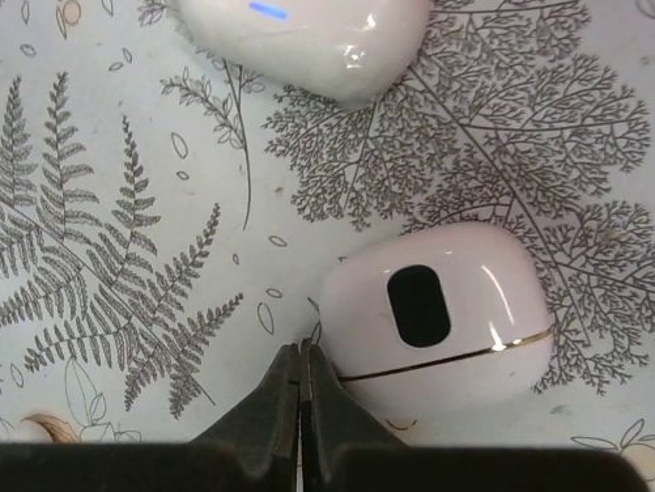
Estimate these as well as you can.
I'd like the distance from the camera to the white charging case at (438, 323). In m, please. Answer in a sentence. The white charging case at (438, 323) sits 0.118 m from the camera.
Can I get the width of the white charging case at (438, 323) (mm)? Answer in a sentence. A gripper closing on the white charging case at (438, 323) needs an opening of about 54 mm.
